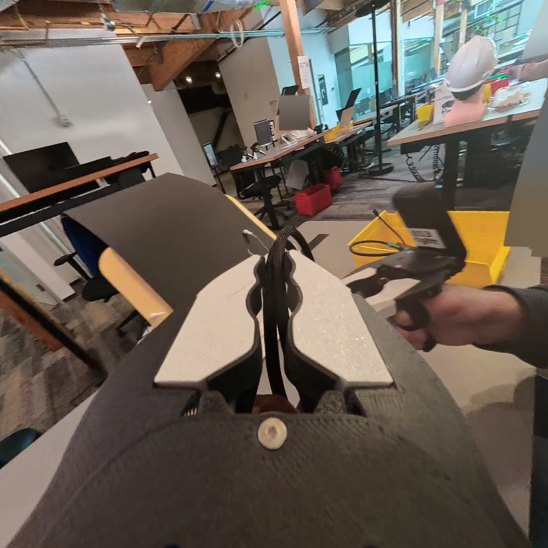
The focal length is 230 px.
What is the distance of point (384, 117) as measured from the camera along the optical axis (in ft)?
14.574

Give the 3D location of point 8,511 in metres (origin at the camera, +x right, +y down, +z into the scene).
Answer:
(-0.479, 0.429, 0.415)

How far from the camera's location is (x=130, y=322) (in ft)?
7.177

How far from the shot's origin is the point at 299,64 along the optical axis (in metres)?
3.808

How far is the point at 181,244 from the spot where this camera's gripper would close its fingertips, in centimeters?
40.5

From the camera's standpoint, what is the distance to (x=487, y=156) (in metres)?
2.246

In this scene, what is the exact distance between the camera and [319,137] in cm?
271.2

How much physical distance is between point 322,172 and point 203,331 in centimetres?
384.8

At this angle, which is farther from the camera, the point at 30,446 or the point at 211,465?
the point at 30,446

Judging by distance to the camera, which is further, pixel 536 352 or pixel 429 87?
pixel 429 87

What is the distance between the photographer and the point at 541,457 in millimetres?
309

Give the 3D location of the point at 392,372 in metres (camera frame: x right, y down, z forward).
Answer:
(0.033, 0.028, 0.065)

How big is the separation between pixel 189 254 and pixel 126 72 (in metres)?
5.168

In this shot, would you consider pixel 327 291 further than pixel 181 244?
No

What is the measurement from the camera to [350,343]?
0.240 ft

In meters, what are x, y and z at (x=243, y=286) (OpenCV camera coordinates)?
(-0.013, 0.006, 0.098)

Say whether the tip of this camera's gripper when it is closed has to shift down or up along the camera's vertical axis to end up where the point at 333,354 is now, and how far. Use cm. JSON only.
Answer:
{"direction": "down", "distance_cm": 3.5}

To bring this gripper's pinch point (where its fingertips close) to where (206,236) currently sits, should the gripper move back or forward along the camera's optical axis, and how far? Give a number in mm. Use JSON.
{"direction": "forward", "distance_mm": 376}

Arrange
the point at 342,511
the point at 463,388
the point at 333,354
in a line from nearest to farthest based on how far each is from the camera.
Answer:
the point at 342,511 → the point at 333,354 → the point at 463,388

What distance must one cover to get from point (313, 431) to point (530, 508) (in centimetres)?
43.8

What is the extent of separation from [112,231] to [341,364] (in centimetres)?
54.6

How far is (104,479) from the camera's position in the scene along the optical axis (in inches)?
1.68

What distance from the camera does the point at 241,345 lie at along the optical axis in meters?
0.073

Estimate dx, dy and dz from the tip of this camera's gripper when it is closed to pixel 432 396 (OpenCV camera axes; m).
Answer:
(0.041, 0.042, -0.084)

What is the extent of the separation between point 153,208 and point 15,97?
4500 mm

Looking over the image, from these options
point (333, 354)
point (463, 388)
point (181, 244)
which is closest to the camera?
point (333, 354)

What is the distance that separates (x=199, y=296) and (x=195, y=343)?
0.081ft
